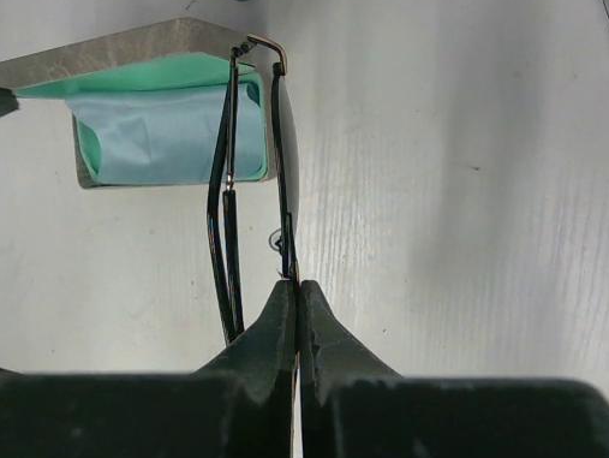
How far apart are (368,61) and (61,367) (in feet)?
1.19

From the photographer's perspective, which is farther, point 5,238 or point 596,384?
point 5,238

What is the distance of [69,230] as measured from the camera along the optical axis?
0.38 m

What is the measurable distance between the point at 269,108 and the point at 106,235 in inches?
6.82

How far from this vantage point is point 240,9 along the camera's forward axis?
293 mm

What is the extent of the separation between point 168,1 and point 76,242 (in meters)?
0.20

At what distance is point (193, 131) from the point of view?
0.31 m

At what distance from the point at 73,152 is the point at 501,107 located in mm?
311

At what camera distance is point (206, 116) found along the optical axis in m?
0.31

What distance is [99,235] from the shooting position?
1.214 ft

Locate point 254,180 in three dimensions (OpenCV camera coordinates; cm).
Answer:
(-3.2, -3.1, 30.0)

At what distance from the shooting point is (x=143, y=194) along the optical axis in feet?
1.14

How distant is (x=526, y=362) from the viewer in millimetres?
253

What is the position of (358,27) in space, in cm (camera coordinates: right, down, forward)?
(3.0, -11.4, 26.5)

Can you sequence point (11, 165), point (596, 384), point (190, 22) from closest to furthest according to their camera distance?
1. point (190, 22)
2. point (596, 384)
3. point (11, 165)

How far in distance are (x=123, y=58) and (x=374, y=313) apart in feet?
0.65

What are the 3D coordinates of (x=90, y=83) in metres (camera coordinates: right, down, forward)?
(-0.132, -0.090, 0.289)

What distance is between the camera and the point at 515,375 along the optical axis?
25.6 cm

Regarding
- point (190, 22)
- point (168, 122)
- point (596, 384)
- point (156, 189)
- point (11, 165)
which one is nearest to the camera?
point (190, 22)

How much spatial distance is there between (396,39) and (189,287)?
216 mm

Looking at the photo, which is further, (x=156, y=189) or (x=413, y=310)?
(x=156, y=189)

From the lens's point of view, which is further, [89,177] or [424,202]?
[89,177]

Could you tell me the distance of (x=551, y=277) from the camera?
242 mm
